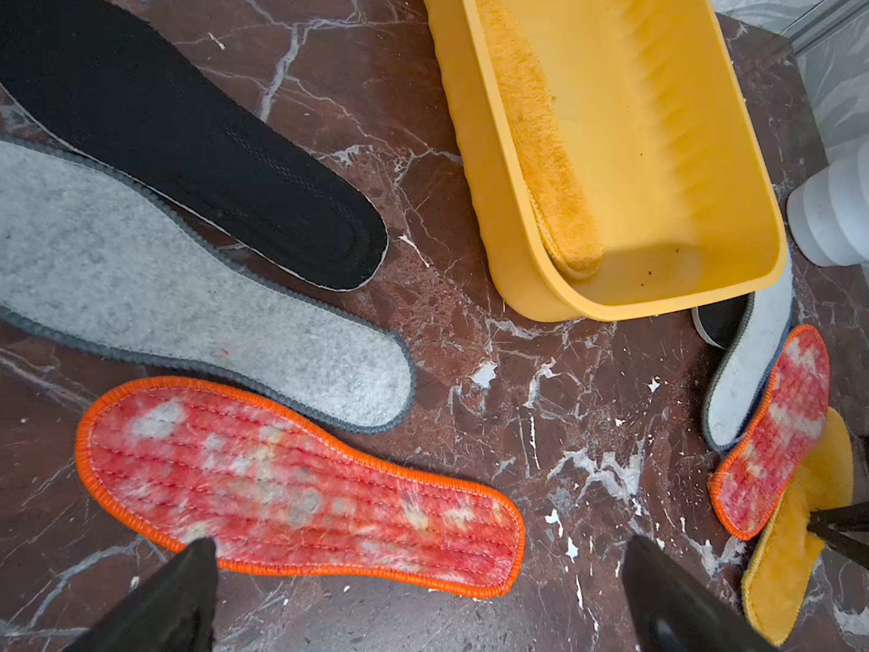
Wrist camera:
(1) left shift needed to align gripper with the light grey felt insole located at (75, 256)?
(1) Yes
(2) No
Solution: (1)
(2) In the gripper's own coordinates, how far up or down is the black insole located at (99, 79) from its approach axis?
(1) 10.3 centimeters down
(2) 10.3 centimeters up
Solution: (2)
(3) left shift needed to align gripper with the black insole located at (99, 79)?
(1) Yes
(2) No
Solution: (1)
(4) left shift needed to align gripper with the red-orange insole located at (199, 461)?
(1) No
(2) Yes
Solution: (2)
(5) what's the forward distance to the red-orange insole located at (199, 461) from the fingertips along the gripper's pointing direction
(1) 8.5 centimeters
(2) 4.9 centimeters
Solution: (1)
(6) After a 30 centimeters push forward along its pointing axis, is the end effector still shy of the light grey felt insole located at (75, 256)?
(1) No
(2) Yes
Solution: (1)
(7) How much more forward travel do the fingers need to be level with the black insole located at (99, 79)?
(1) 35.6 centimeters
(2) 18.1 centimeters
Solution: (2)
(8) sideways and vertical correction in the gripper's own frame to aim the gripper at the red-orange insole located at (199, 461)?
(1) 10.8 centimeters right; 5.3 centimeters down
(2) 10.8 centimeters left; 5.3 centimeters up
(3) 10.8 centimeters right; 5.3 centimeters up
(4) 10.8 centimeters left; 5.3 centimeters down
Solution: (4)
